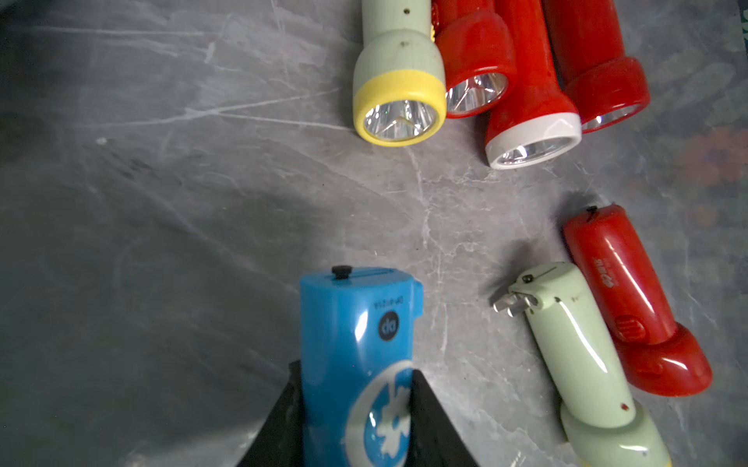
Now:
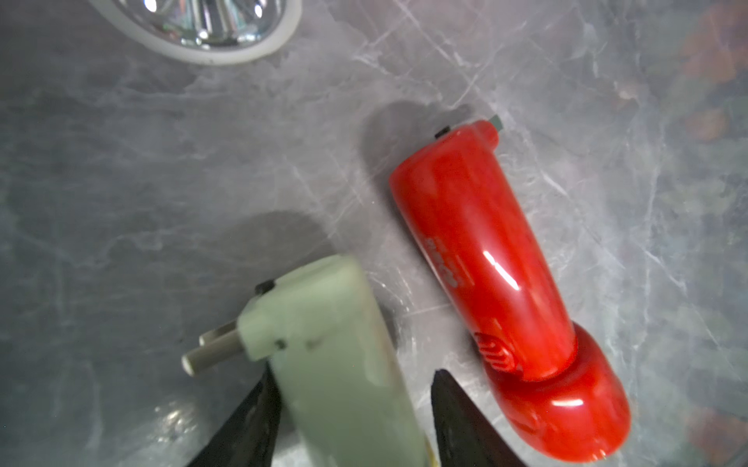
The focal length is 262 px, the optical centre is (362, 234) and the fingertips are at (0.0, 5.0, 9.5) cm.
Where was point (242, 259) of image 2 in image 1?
[501, 262]
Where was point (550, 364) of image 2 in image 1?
[662, 336]
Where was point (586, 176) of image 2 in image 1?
[649, 240]
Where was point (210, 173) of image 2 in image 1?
[491, 218]
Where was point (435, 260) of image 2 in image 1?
[596, 271]
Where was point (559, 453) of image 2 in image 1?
[672, 390]
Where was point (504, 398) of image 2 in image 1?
[628, 359]
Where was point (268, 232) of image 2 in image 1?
[511, 249]
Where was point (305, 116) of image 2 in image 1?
[524, 194]
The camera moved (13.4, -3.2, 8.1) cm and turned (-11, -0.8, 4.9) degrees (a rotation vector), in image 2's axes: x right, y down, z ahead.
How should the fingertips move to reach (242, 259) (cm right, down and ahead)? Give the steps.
Same point in image 1: (501, 262)
Lens distortion: small
Corrected for the turn = (501, 262) rotated by (11, 0.8, -4.9) degrees = (506, 199)
Disparity in x = 506 - 242 = 264 px
Pixels from centre = 506 - 362 = 144 px
Depth = (focal length * move right - pixels from centre * move ahead) / disparity = (262 * 13.4 - 144 * 8.1) / 264 = (3510.8 - 1166.4) / 264 = 2344.4 / 264 = 8.9 cm
Right of the camera = (x - centre x) * depth / focal length = (242 - 362) * 8.9 / 262 = -4.1 cm
Down from the camera = (y - centre y) * depth / focal length = (259 - 234) * 8.9 / 262 = 0.8 cm
Offset = (right, down, depth) - fingertips = (-4.1, 0.8, 8.9) - (0.0, 5.0, 9.5) = (-4.1, -4.2, -0.6) cm
Would closing now pinch that exact spot? no
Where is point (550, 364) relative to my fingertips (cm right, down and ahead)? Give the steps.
Same point in image 1: (662, 336)
Lens distortion: small
Corrected for the turn = (662, 336) rotated by (11, 0.8, -4.9) degrees = (662, 258)
Disparity in x = 662 - 550 = 112 px
Pixels from centre = 662 - 362 = 300 px
Depth = (focal length * move right - pixels from centre * move ahead) / disparity = (262 * 13.4 - 300 * 8.1) / 112 = (3510.8 - 2430) / 112 = 1080.8 / 112 = 9.7 cm
Right of the camera ≈ 7.0 cm
Down from the camera ≈ 4.5 cm
Offset = (right, down, depth) - fingertips = (7.0, 4.5, 9.7) - (0.0, 5.0, 9.5) = (7.0, -0.5, 0.2) cm
Would closing now pinch that exact spot? no
